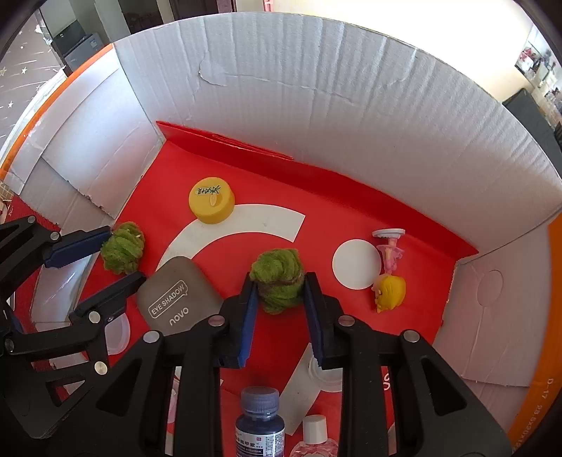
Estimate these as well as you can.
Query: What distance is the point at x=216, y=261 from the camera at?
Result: 5.7 inches
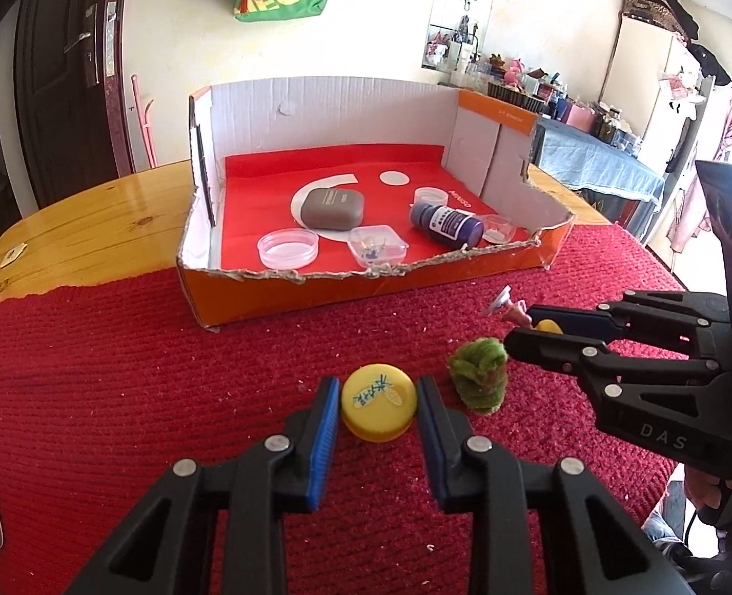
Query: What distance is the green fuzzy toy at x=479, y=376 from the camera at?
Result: 5.3 inches
